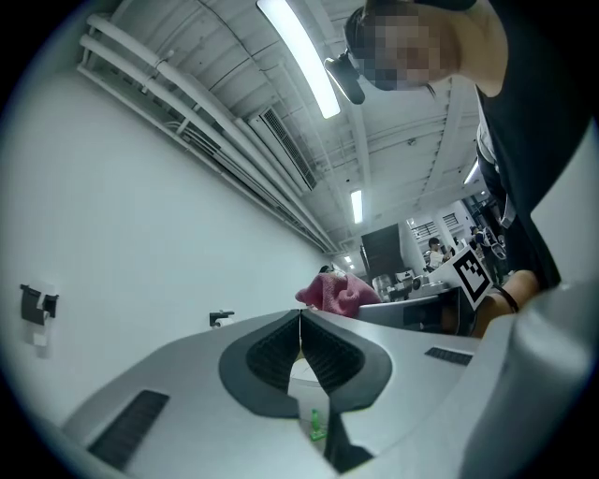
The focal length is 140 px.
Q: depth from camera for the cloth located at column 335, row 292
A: Somewhere near 14.0 centimeters.
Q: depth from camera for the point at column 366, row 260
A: Somewhere near 452.1 centimeters.
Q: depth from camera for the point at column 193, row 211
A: Somewhere near 100.6 centimeters.
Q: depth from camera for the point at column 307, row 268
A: Somewhere near 285.7 centimeters.
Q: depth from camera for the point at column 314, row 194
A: Somewhere near 250.7 centimeters.
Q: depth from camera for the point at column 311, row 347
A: Somewhere near 8.7 centimeters.
